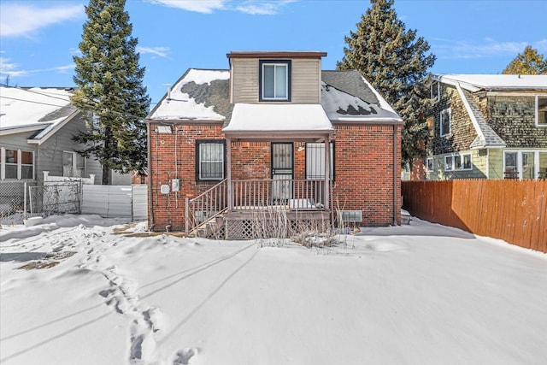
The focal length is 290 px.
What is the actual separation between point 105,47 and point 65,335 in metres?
16.4

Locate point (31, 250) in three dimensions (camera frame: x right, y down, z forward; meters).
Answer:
(-6.05, 1.71, 7.32)

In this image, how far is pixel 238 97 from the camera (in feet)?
34.2

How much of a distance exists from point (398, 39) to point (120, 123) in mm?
16986

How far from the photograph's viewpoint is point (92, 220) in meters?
12.2

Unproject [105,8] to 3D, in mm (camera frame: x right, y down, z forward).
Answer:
(-8726, -9015, 15234)

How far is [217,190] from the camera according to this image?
1001 cm

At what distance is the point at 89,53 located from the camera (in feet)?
50.5

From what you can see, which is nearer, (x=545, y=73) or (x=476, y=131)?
(x=476, y=131)

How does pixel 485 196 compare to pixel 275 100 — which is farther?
pixel 275 100

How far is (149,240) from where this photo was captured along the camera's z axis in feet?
22.6

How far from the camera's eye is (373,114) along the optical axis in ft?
34.2

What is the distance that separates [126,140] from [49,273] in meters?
11.4

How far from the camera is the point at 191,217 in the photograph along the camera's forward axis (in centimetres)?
977

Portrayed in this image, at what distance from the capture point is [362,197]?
10.3 m

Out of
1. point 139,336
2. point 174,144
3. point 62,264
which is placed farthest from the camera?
point 174,144

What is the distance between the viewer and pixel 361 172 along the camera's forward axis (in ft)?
33.6

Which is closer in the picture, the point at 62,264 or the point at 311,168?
the point at 62,264

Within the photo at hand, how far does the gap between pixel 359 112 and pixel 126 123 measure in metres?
11.9

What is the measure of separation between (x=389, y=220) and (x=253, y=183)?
490 cm

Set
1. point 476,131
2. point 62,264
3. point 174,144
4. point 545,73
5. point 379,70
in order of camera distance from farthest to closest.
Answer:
1. point 545,73
2. point 379,70
3. point 476,131
4. point 174,144
5. point 62,264

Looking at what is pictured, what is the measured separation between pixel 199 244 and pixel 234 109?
4.89 m

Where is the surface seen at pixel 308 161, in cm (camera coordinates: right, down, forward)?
(126, -76, 1044)
